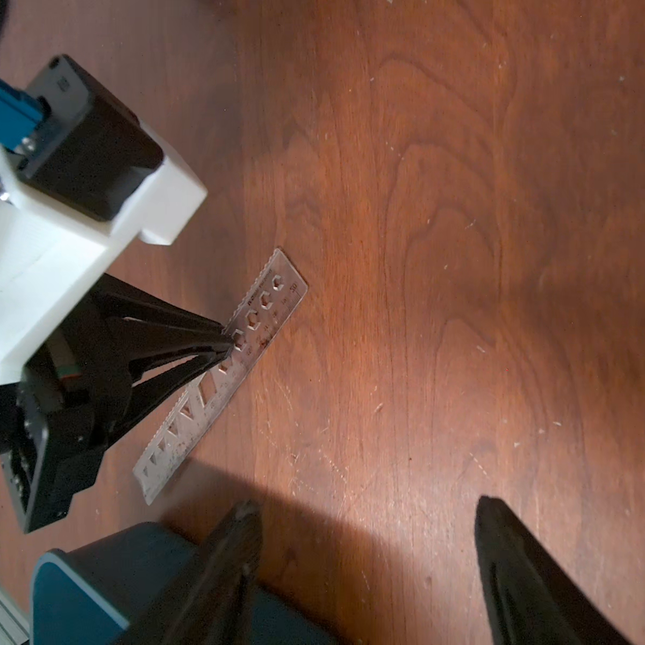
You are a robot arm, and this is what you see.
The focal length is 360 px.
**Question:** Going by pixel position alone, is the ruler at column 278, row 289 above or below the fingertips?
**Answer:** Above

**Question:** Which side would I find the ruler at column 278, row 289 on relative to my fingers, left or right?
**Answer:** left

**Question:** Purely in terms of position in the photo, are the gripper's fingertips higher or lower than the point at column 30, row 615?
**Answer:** Higher

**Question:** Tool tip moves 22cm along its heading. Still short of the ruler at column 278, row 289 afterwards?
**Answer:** No

